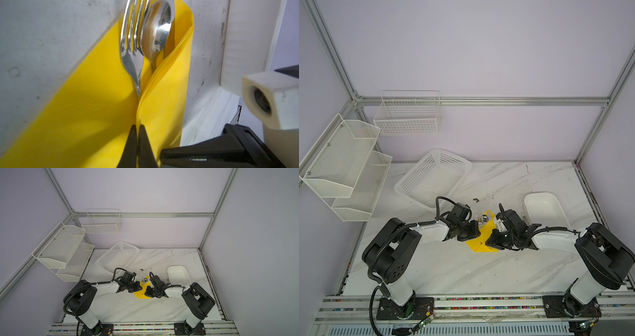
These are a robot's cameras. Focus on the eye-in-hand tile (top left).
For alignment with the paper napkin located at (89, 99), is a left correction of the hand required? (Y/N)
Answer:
Y
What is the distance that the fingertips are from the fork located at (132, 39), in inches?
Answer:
approx 2.9 in
